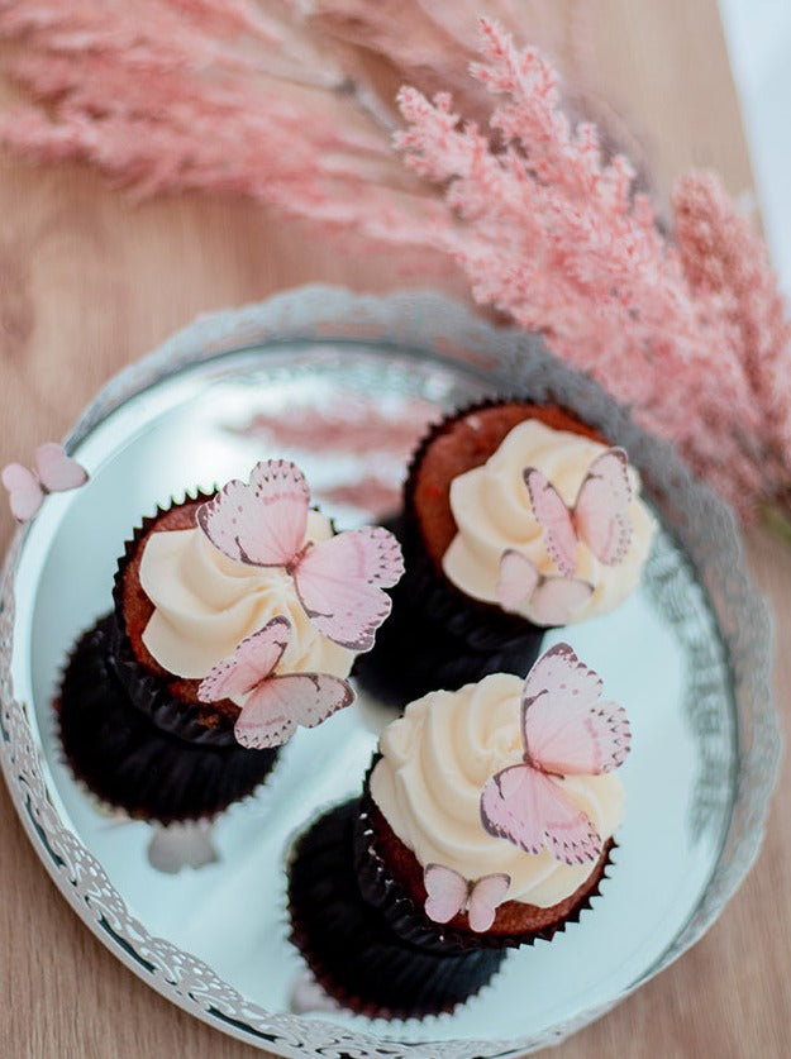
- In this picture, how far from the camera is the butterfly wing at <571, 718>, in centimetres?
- Maybe 45.4 centimetres.
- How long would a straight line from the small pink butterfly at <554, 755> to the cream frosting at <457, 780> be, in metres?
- Close to 0.034 metres.
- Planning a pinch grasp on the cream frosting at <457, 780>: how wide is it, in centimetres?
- Just about 6.5 centimetres.
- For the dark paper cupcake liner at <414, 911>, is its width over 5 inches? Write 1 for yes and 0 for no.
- 0
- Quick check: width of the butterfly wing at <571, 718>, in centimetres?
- I'd put it at 2.4 centimetres.
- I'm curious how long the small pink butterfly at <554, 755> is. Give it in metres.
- 0.050 metres, roughly.
